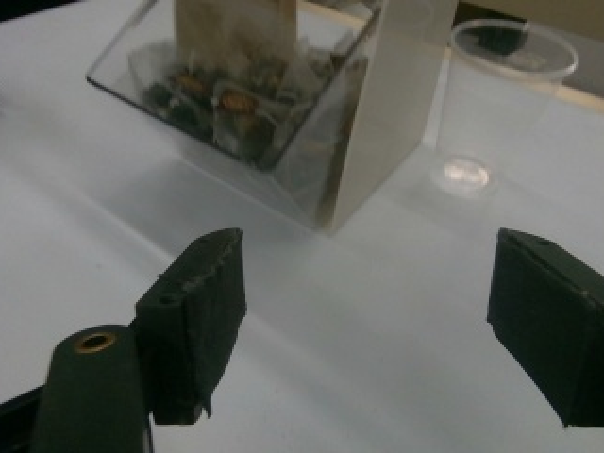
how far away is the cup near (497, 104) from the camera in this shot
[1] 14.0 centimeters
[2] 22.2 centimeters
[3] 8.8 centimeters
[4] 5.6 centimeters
[2] 22.2 centimeters
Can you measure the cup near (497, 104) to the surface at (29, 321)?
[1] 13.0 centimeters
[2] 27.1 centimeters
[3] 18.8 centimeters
[2] 27.1 centimeters
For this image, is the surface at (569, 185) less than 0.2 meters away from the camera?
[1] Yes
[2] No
[2] No
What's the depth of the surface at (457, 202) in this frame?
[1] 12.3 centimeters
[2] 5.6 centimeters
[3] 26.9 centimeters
[3] 26.9 centimeters
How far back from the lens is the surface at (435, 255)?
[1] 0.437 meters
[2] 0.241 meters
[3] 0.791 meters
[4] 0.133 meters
[2] 0.241 meters
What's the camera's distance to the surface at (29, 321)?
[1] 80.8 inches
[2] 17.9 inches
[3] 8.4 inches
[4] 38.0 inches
[3] 8.4 inches
